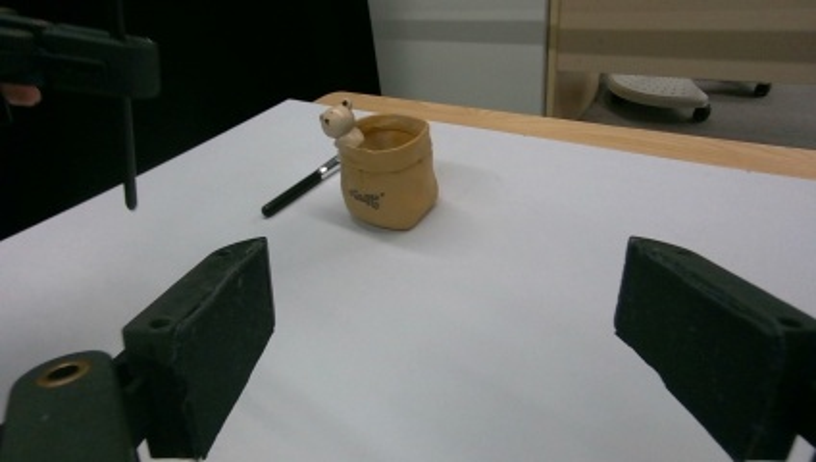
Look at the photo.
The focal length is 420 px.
the cup est. width = 80mm
distance from the cup at column 389, row 174 to the rod at column 129, row 166 = 169mm
front-most of the cup, the rod = the rod
